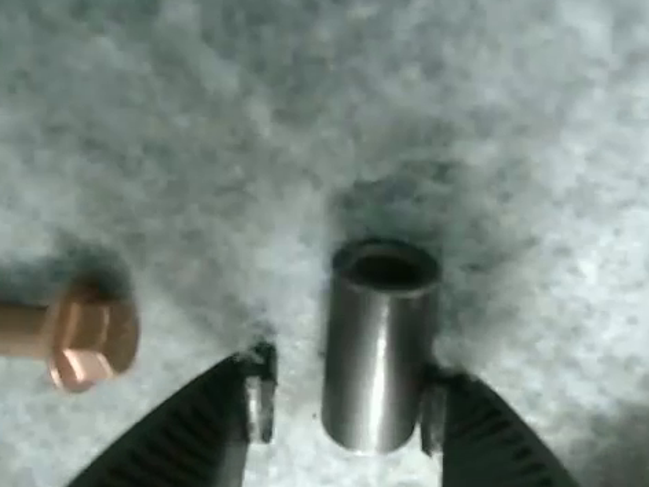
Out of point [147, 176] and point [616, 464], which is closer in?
point [147, 176]
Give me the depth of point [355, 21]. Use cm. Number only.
8.8
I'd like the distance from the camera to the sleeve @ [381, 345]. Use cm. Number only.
9.4
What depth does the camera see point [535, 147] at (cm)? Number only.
9.4
